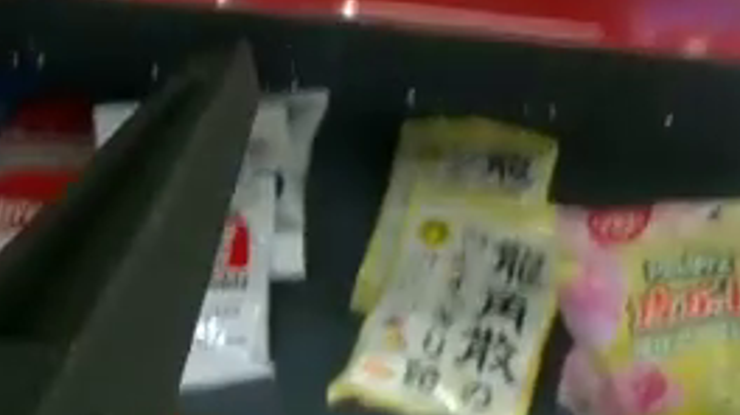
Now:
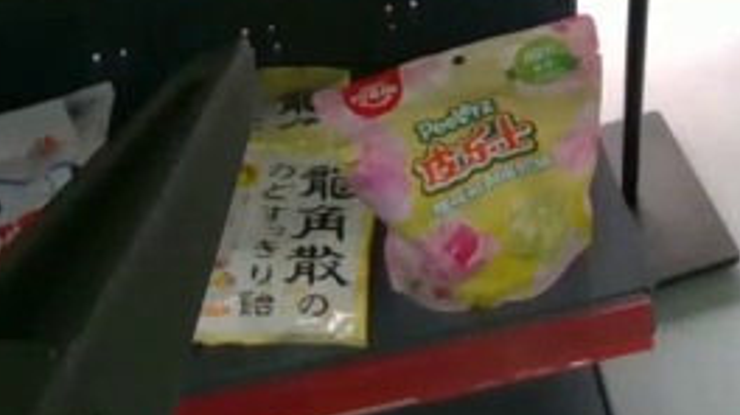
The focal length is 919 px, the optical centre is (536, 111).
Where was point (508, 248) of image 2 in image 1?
[696, 404]
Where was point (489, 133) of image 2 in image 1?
[716, 290]
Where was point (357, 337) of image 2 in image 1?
out of view
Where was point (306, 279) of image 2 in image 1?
[476, 364]
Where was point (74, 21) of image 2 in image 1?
[315, 29]
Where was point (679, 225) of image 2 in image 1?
out of view
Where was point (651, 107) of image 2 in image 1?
out of view
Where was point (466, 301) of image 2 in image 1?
out of view
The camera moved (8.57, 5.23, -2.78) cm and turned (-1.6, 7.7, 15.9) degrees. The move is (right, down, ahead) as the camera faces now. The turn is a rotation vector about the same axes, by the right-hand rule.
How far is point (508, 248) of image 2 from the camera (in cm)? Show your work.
Match in image 1: (696, 404)
Lens distortion: small
With the camera's turn undone = (696, 404) rotated by (1.6, -7.7, -15.9) degrees = (640, 334)
Parallax in x = 640 − 508 = 132 px
Pixels from centre = 640 − 536 = 104 px
Depth = (focal length × move right − pixels from centre × move ahead) ÷ parallax = (919 × 8.57 − 104 × (-2.78)) ÷ 132 = (7875.83 − (-289.12)) ÷ 132 = 8164.95 ÷ 132 = 61.9 cm
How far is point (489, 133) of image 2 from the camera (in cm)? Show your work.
Match in image 1: (716, 290)
Lens distortion: small
With the camera's turn undone = (716, 290) rotated by (1.6, -7.7, -15.9) degrees = (629, 223)
Parallax in x = 629 − 489 = 140 px
Pixels from centre = 629 − 536 = 93 px
Depth = (focal length × move right − pixels from centre × move ahead) ÷ parallax = (919 × 8.57 − 93 × (-2.78)) ÷ 140 = (7875.83 − (-258.54)) ÷ 140 = 8134.37 ÷ 140 = 58.1 cm
